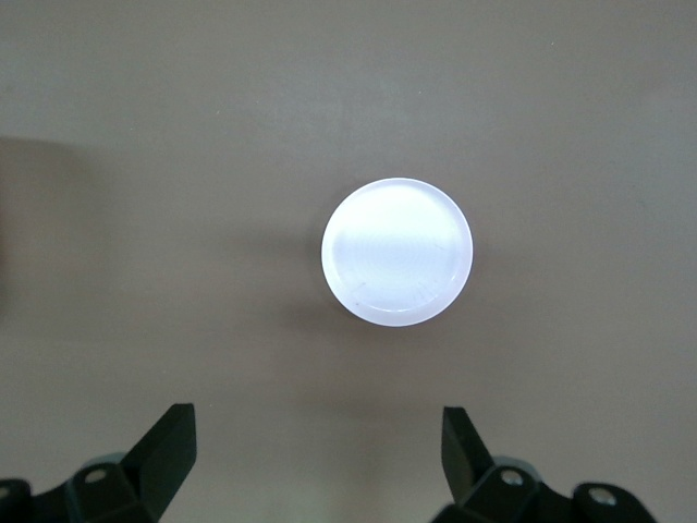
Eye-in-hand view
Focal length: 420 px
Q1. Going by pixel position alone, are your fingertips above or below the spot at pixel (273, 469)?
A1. above

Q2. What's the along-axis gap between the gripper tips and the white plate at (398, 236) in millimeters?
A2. around 369 mm

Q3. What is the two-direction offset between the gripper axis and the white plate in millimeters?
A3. 72 mm to the right, 50 mm up

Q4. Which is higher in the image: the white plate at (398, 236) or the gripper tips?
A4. the white plate at (398, 236)

